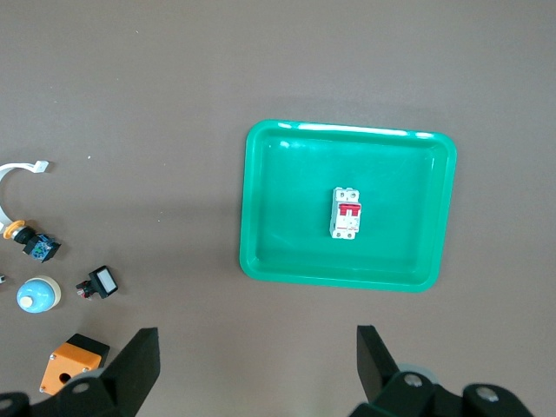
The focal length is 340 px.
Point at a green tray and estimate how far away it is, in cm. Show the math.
Location: (256, 208)
Opposite edges: (242, 198), (448, 214)
Size in the image = sqrt((448 - 242)^2 + (214 - 198)^2) = 207 px
Real size: about 33.2 cm
Distance from the camera = focal length * real size / size in the image = 340 * 33.2 / 207 = 54.5 cm
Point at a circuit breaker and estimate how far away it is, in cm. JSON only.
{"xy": [346, 213], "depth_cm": 50.0}
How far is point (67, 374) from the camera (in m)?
0.565
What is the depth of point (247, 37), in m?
0.531
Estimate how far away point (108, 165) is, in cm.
56.7
